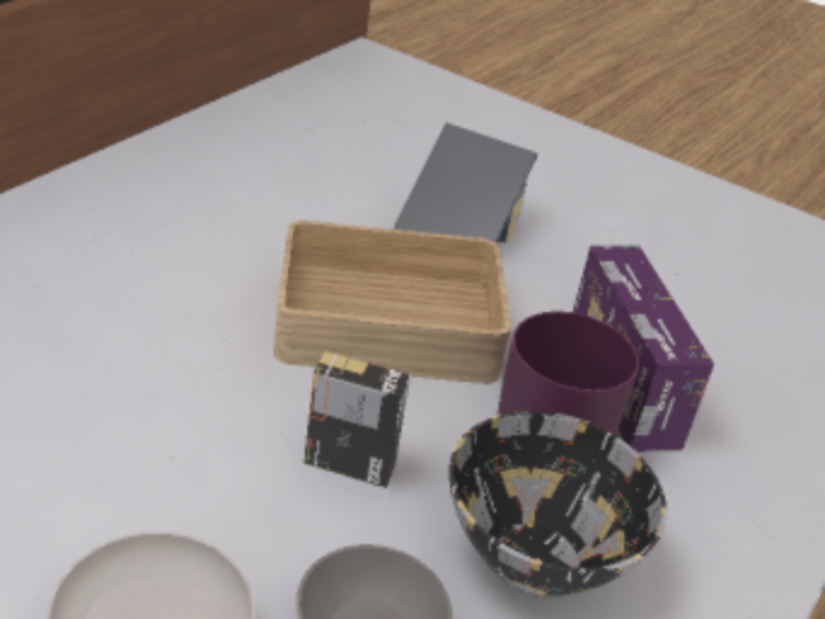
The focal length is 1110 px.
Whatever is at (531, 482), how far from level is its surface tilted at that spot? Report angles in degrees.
About 56°.

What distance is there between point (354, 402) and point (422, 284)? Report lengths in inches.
About 11 inches.

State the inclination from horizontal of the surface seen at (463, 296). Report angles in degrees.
About 1°.

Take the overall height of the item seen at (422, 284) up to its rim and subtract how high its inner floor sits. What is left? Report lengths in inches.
About 2 inches.

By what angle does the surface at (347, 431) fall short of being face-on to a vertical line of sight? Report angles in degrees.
About 90°.

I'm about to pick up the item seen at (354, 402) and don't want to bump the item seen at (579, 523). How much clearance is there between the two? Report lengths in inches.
About 2 inches.

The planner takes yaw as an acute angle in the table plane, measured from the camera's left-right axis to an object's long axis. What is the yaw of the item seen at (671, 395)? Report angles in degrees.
About 79°.

